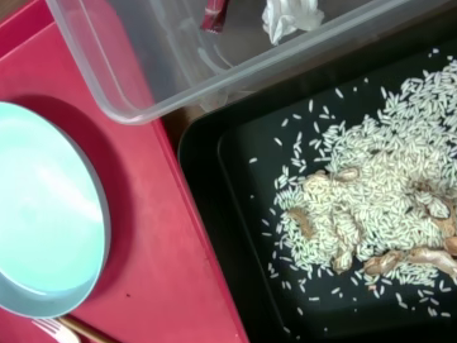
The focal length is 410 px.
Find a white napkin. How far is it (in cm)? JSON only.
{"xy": [293, 14], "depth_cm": 22.6}
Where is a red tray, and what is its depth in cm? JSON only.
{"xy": [158, 304], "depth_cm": 34.1}
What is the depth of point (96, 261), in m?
0.34
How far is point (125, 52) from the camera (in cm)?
22.5
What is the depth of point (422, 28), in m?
0.21
